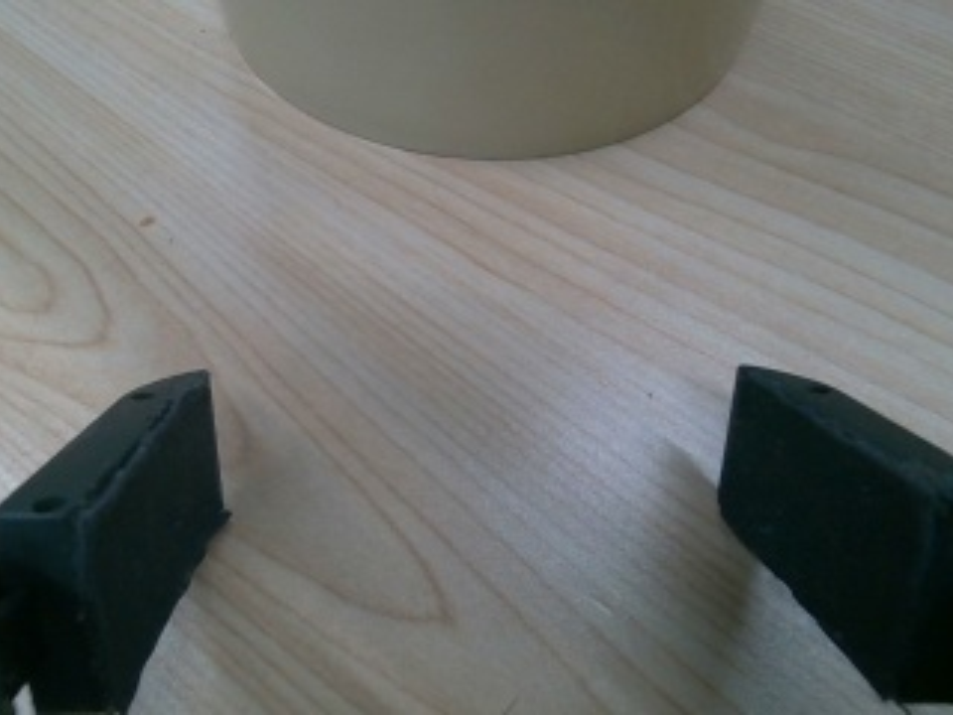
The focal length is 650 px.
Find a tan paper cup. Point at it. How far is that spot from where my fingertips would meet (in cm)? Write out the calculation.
Where the fingertips would meet: pixel (466, 394), depth ≈ 11.2 cm
Tan paper cup: pixel (457, 78), depth ≈ 12.2 cm
Ahead = object depth - fingertip depth = 12.2 - 11.2 = 1.0 cm
Right of the fingertips ≈ -0.1 cm
Down from the fingertips ≈ -5.9 cm
Straight-line distance = sqrt(ahead^2 + right^2 + down^2) = sqrt(1.0^2 + (-0.1)^2 + (-5.9)^2) = 6.0 cm
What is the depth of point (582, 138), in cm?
13.5
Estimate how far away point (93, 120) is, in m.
0.14
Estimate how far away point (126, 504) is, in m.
0.06
